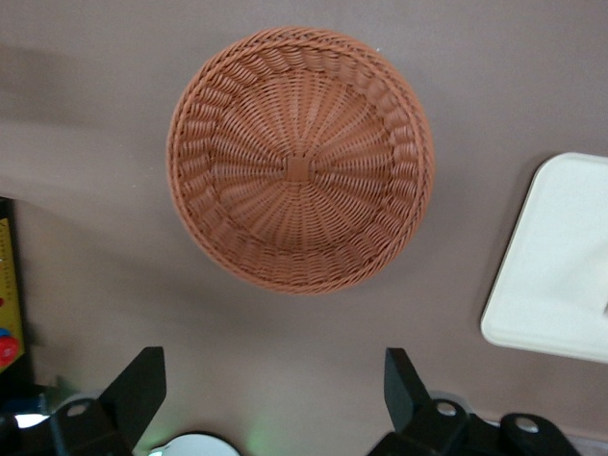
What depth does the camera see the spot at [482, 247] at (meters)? 0.475 meters
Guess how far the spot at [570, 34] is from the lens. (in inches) 15.3 inches
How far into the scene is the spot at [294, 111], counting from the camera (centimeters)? 42.3 centimeters
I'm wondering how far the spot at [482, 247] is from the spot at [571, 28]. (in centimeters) 25.3 centimeters
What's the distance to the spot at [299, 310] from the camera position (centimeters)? 53.2 centimeters
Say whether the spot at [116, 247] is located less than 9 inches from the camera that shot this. No
